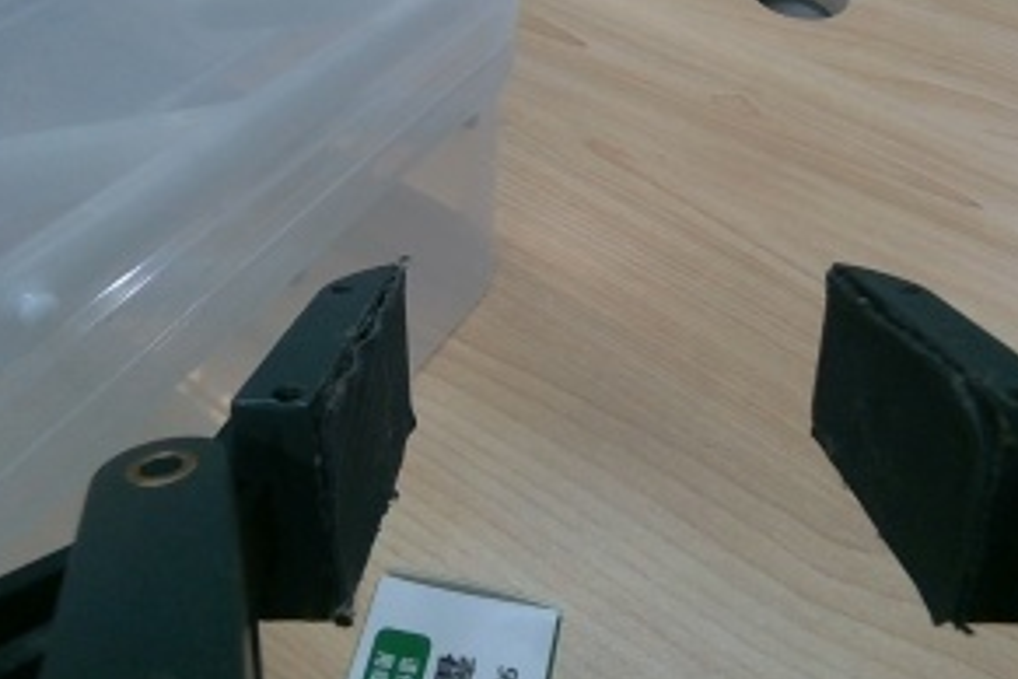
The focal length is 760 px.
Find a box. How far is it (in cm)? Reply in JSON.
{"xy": [453, 635], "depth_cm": 10.5}
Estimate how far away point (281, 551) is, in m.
0.072
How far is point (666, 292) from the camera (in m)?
0.262
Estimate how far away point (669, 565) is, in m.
0.206
